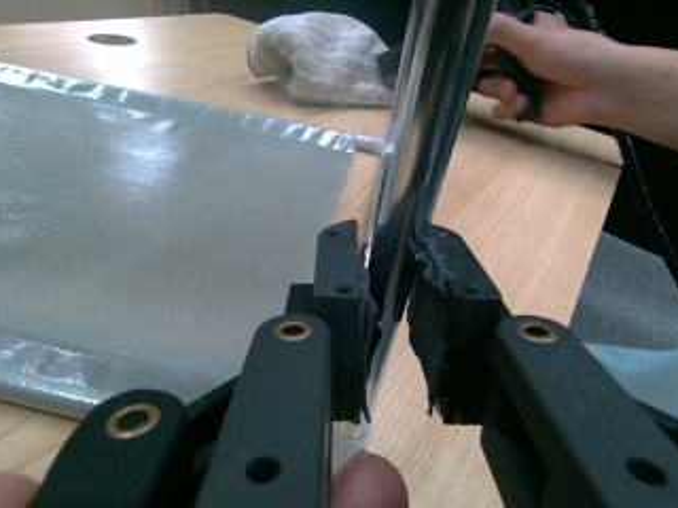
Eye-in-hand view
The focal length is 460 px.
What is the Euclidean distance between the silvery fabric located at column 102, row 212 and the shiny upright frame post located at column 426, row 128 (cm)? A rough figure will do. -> 21
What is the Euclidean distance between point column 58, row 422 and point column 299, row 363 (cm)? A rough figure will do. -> 12
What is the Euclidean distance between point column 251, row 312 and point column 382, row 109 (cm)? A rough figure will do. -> 31
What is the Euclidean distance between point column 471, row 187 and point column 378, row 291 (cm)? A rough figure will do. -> 25
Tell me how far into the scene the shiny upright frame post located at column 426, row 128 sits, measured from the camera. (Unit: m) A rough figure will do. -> 0.08
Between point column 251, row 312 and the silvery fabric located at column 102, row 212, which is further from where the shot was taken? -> silvery fabric located at column 102, row 212
